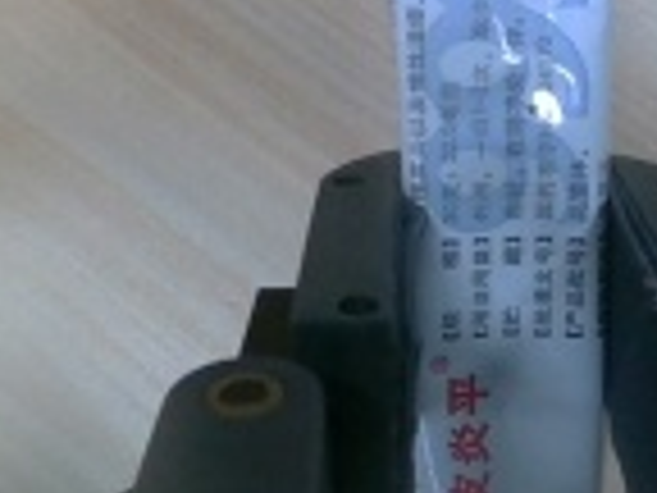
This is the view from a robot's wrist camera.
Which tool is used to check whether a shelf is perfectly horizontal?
A spirit level.
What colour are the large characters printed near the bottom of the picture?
The large characters are red.
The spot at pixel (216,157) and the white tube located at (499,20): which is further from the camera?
The spot at pixel (216,157)
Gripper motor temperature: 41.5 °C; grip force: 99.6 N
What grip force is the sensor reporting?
The grip force is 99.6 N.
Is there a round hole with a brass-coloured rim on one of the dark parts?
Yes, there is a round hole with a brass-coloured rim at the lower left.
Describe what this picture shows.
A dark gripper is around a white package with printed Chinese text, above a pale wood-grain surface.
